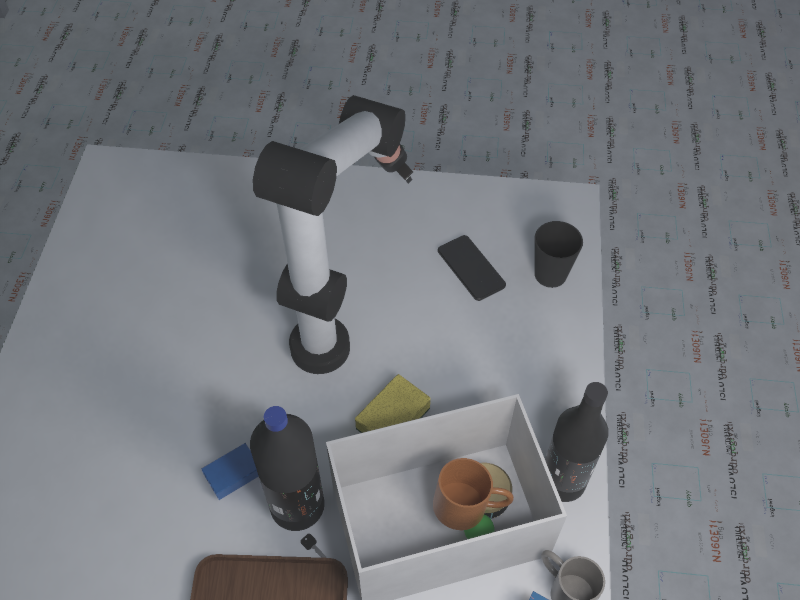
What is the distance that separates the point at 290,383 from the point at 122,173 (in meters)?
0.622

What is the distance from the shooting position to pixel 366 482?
1.455 meters

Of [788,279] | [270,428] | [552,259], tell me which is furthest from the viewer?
[788,279]

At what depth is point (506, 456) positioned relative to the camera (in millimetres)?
1481

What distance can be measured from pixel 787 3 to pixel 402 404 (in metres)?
2.647

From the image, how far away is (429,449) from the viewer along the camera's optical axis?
1.423 metres

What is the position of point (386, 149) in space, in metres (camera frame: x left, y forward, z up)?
(0.022, 1.455, 0.245)

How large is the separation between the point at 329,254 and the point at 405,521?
553 millimetres

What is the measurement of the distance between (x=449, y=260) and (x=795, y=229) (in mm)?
1501

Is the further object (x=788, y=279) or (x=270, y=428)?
(x=788, y=279)

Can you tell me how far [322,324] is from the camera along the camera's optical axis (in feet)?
4.862

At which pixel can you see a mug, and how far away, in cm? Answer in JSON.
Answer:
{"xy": [466, 491], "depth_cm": 139.5}

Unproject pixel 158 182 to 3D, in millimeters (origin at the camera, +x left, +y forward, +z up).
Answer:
(493, 1826, 240)

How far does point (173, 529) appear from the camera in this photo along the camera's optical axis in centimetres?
141.3

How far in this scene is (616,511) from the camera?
7.237ft

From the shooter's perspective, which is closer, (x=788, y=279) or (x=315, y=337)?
(x=315, y=337)

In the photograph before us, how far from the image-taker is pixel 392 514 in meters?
1.424

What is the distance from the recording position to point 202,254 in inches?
67.77
